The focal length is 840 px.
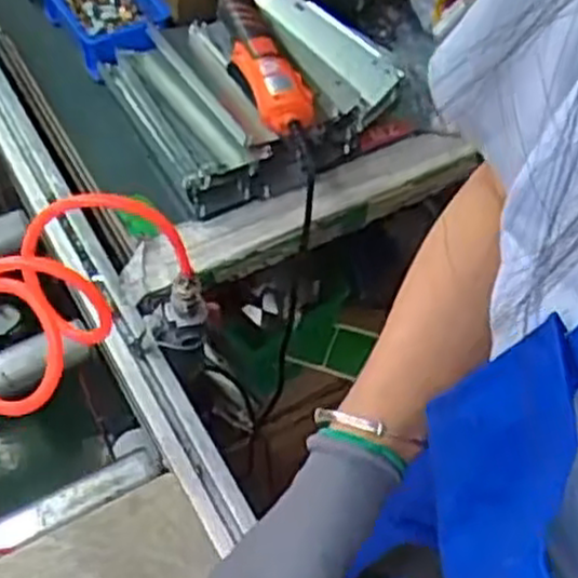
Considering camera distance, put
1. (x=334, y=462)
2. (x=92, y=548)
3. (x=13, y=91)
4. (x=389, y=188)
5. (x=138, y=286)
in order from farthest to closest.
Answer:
(x=13, y=91)
(x=389, y=188)
(x=138, y=286)
(x=92, y=548)
(x=334, y=462)

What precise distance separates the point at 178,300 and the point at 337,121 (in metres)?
0.271

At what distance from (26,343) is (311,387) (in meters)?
0.490

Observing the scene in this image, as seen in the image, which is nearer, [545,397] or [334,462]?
[545,397]

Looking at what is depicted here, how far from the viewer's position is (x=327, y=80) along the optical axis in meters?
0.831

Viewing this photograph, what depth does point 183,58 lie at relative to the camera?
2.846 feet

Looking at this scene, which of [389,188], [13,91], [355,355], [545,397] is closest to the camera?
[545,397]

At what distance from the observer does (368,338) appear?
119.3cm

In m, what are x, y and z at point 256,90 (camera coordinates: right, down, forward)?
(-0.029, -0.177, 0.760)

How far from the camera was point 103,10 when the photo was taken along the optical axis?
3.133ft

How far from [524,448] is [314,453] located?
15.6 cm

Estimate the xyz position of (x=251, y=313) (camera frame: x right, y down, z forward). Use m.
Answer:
(-0.051, 0.034, 1.124)

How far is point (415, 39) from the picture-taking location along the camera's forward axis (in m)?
0.891

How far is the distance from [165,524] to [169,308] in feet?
0.563

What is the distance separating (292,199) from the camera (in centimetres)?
81.3

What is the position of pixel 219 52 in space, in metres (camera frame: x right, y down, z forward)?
(-0.072, -0.245, 0.884)

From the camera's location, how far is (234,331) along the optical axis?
43.39 inches

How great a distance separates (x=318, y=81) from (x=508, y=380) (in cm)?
56.1

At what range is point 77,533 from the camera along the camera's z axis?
649 millimetres

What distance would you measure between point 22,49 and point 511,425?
82.0 cm

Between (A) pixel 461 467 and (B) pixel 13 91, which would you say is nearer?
(A) pixel 461 467

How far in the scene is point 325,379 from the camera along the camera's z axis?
116.2 cm

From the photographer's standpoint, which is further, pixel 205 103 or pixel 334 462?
pixel 205 103
